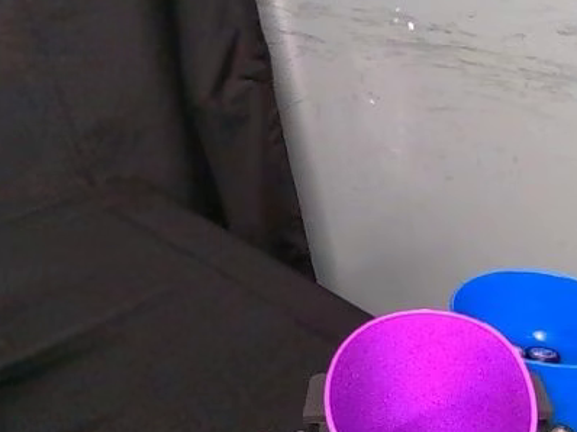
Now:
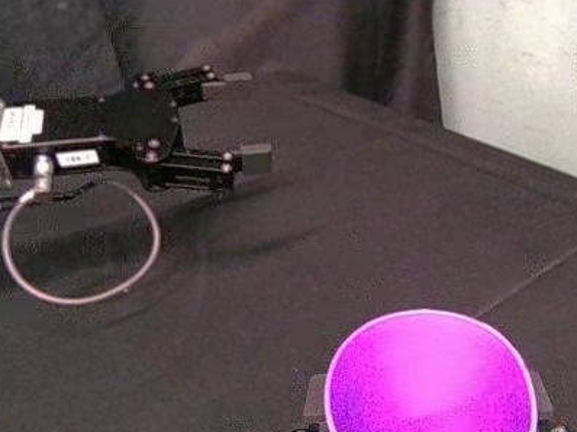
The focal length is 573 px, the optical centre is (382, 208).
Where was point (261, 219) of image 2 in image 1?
[37, 411]
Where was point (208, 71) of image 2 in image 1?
out of view
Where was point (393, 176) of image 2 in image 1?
[202, 333]
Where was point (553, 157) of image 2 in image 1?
[416, 248]
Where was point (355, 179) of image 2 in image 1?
[160, 340]
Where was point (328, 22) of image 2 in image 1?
[174, 121]
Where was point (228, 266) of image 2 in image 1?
out of view
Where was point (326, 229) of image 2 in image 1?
[107, 423]
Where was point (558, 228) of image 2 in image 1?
hidden
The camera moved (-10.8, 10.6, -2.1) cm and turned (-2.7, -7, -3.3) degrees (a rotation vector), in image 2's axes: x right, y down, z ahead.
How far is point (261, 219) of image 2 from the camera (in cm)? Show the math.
Same point in image 1: (37, 411)
Lens distortion: small
Corrected for the turn = (37, 411) rotated by (2.7, 7, 3.3) degrees = (121, 353)
Parallax in x = 121 - 261 = -140 px
Pixels from centre = 121 - 382 = -261 px
Depth = (focal length · move right - pixels from centre · move ahead) / parallax = (573 · (-10.8) - (-261) · (-2.1)) / (-140) = (-6188.4 - 548.1) / (-140) = -6736.5 / (-140) = 48.1 cm
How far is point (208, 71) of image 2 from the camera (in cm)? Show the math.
Same point in image 1: out of view, so can't triangulate
Depth ≈ 39.8 cm
